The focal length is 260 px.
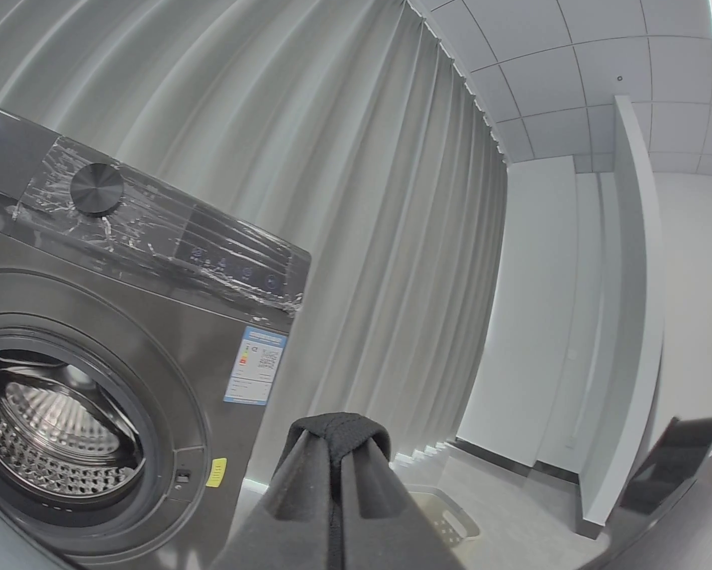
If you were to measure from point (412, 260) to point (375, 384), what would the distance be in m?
0.63

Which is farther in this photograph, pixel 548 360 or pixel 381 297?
pixel 548 360

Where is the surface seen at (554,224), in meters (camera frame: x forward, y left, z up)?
(2.119, -1.878, 0.552)

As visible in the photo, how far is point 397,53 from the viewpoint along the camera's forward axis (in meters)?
1.18

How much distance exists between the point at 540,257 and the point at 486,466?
1.84 m

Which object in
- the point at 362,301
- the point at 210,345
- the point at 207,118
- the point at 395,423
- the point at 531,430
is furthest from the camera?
the point at 531,430

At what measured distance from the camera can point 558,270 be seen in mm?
2011

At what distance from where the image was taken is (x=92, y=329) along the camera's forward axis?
201 millimetres

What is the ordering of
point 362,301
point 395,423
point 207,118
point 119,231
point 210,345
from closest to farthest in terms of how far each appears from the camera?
point 119,231
point 210,345
point 207,118
point 362,301
point 395,423

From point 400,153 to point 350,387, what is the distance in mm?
1083

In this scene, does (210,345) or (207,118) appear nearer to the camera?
(210,345)

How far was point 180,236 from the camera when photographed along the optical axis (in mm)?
254

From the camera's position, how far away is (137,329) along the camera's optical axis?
9.15 inches

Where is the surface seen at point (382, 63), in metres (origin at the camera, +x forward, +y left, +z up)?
(1.019, -0.153, 1.057)

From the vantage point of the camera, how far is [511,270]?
2.29 meters

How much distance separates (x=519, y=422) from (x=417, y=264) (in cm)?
171.4

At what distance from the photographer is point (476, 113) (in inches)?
75.17

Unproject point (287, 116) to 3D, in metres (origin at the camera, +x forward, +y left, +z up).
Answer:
(0.774, 0.224, 0.576)

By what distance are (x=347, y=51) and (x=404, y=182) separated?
65.4cm

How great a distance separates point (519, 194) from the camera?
2.42 m

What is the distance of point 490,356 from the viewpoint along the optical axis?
7.171 feet

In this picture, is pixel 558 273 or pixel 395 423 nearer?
pixel 395 423

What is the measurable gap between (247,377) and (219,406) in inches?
2.21
